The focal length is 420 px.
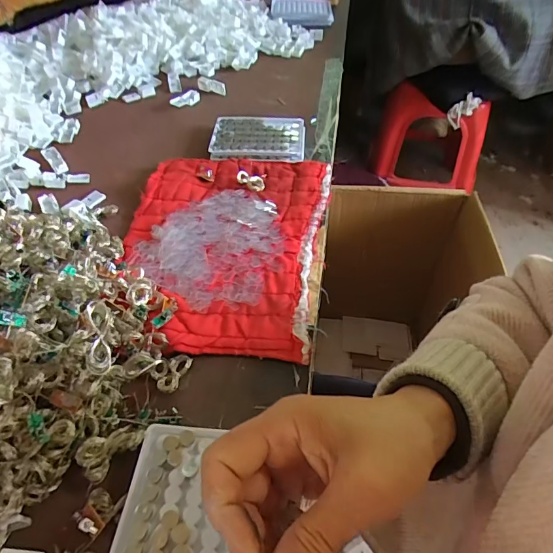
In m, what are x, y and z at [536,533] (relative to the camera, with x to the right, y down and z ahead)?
(0.110, 0.109, 0.178)

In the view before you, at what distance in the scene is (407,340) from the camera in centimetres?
124.2

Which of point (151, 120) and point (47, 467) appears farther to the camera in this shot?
point (151, 120)

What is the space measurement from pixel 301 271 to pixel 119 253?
200mm

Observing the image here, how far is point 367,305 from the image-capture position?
1.198 m

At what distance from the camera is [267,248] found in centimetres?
46.5

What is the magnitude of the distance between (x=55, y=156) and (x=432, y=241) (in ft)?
2.633

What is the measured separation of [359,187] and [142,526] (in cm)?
75.4

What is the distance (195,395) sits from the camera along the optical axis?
35.9cm

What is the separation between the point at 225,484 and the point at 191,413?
0.172m

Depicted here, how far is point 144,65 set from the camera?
0.768 m

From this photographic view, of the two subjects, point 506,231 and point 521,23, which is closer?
point 521,23

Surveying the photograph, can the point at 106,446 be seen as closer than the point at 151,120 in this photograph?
Yes

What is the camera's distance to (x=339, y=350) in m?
1.277

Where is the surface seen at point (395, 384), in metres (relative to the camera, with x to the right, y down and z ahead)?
(0.074, 0.067, 0.261)

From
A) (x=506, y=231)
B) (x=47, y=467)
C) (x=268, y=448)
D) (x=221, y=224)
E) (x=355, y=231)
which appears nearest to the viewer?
(x=268, y=448)

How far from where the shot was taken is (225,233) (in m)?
0.478

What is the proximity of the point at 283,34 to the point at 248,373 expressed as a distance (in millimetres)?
791

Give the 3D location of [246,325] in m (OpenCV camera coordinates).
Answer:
(-0.029, 0.047, 0.401)

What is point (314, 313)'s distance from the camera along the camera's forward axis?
41.8 centimetres

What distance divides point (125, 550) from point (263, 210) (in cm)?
35.6

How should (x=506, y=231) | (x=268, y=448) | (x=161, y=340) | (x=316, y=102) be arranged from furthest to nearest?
(x=506, y=231), (x=316, y=102), (x=161, y=340), (x=268, y=448)

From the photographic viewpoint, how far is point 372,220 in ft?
3.180
